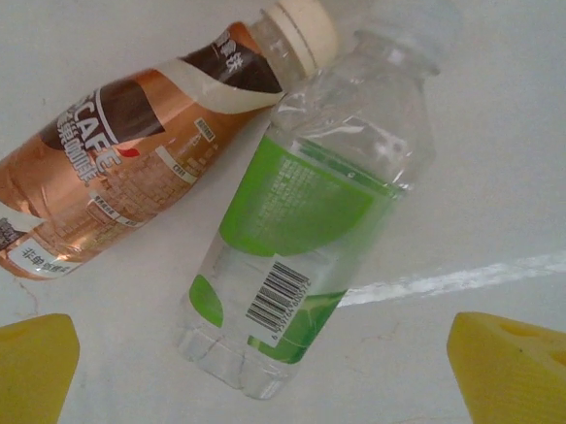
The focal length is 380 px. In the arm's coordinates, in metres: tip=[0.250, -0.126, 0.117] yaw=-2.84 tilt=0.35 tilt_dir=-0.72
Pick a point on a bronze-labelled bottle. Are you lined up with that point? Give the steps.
Bronze-labelled bottle: pixel (119, 167)
Where the gripper would land: (283, 273)
Error right in the picture ≈ -0.061 m
Error up in the picture ≈ 0.037 m
Picture right, in the arm's axes = (cos(yaw), sin(yaw)) = (cos(-2.84), sin(-2.84)) = (-0.955, -0.297)
Picture up, in the arm's axes = (-sin(yaw), cos(yaw)) = (0.297, -0.955)
Move = error right × picture right + error up × picture up = -0.061 × (-0.955, -0.297) + 0.037 × (0.297, -0.955) = (0.069, -0.017) m
New position = tip + move = (0.250, -0.126) + (0.069, -0.017) = (0.319, -0.143) m
Length of the move = √(0.069² + (-0.017)²) = 0.071 m
Lined up (within 0.02 m)? 0.071 ≥ 0.02, so no
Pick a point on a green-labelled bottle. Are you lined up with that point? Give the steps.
Green-labelled bottle: pixel (318, 201)
Where the gripper would land: (283, 273)
Error right in the picture ≈ 0.012 m
Error up in the picture ≈ 0.026 m
Picture right, in the arm's axes = (cos(yaw), sin(yaw)) = (cos(-2.84), sin(-2.84)) = (-0.955, -0.297)
Picture up, in the arm's axes = (-sin(yaw), cos(yaw)) = (0.297, -0.955)
Move = error right × picture right + error up × picture up = 0.012 × (-0.955, -0.297) + 0.026 × (0.297, -0.955) = (-0.004, -0.028) m
New position = tip + move = (0.250, -0.126) + (-0.004, -0.028) = (0.246, -0.154) m
Length of the move = √((-0.004)² + (-0.028)²) = 0.028 m
Lined up (within 0.02 m)? 0.028 ≥ 0.02, so no
